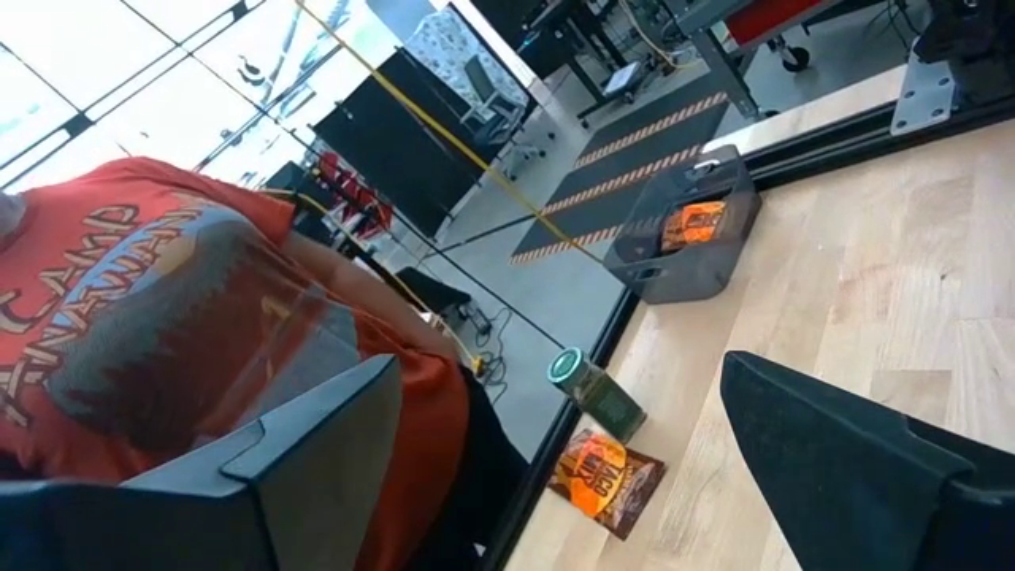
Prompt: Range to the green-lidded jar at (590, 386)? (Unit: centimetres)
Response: 50.8 centimetres, roughly.

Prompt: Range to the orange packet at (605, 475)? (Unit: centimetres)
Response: 51.0 centimetres, roughly.

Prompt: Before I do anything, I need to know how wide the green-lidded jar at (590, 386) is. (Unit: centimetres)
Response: 4.4 centimetres

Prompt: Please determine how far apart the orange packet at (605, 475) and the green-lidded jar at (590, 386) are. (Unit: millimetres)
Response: Around 90 millimetres, point to point.

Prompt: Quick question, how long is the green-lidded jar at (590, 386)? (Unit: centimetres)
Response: My estimate is 11.3 centimetres.

